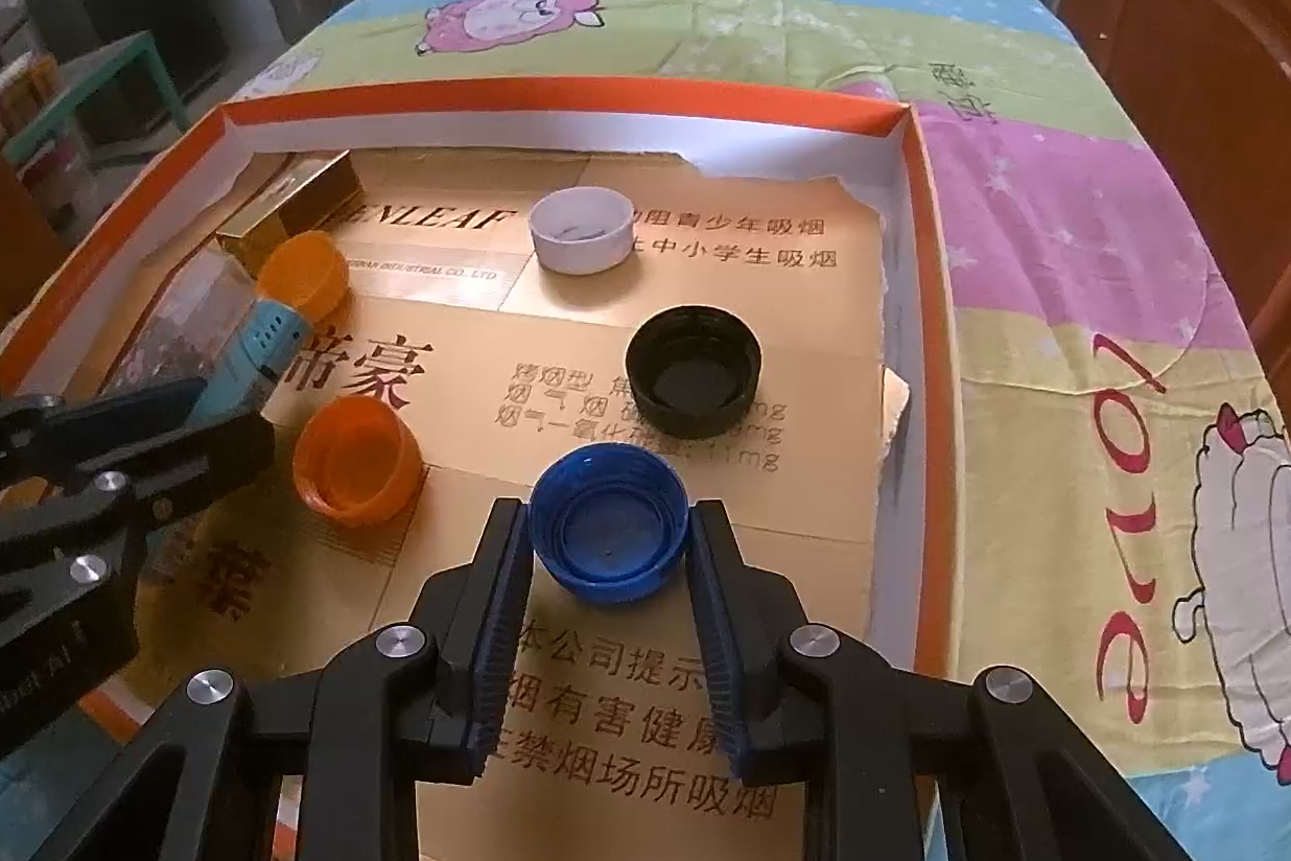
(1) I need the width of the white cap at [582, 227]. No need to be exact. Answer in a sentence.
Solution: Width-wise, the white cap at [582, 227] comes in at 3 centimetres.
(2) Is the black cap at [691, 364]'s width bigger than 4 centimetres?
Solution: no
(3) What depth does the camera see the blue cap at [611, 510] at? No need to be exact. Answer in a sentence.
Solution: The distance between the lens and the blue cap at [611, 510] is 12 centimetres.
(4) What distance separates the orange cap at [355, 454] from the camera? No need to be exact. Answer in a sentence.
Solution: Looking through the camera, the orange cap at [355, 454] is about 15 centimetres away.
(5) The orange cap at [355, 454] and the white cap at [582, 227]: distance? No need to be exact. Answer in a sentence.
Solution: The straight-line distance between the orange cap at [355, 454] and the white cap at [582, 227] is 9 centimetres.
